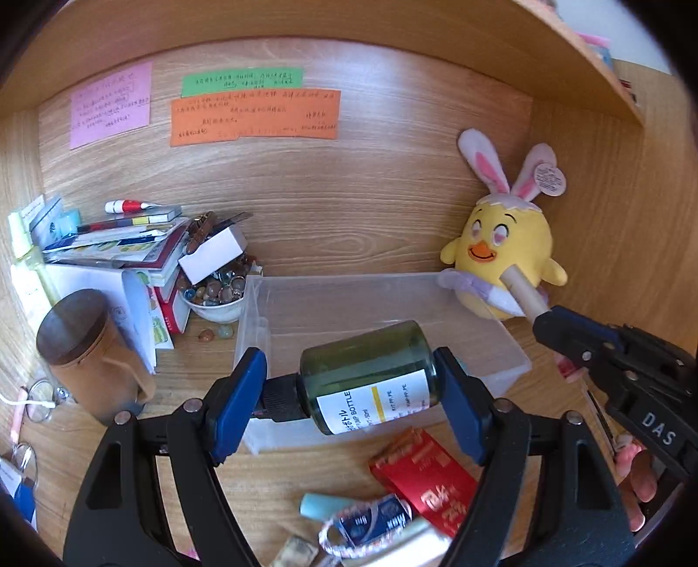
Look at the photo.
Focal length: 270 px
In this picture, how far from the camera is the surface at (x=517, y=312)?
280mm
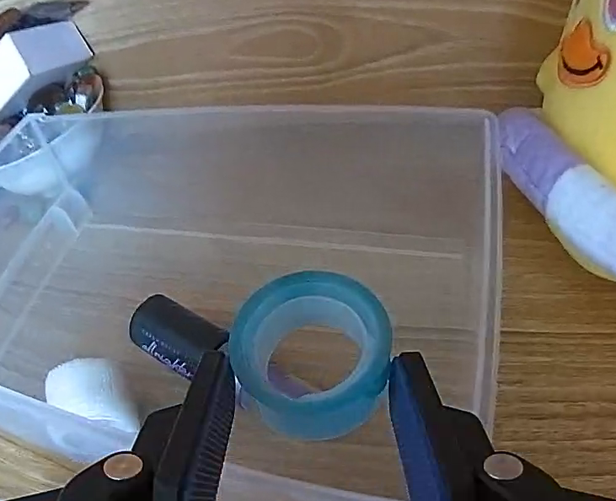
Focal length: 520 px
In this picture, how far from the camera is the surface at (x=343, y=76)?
318mm
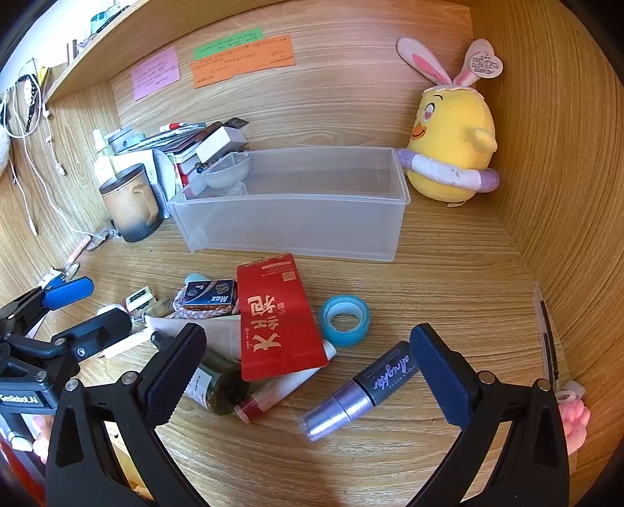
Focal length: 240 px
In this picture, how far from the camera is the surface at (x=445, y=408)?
64mm
